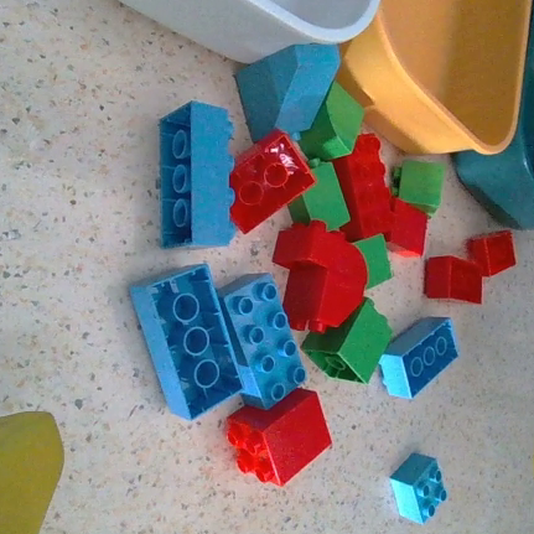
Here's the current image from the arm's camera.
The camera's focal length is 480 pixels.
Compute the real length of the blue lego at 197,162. 64 mm.
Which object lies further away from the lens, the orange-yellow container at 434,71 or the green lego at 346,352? The orange-yellow container.
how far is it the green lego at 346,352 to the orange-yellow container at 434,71 250 mm.
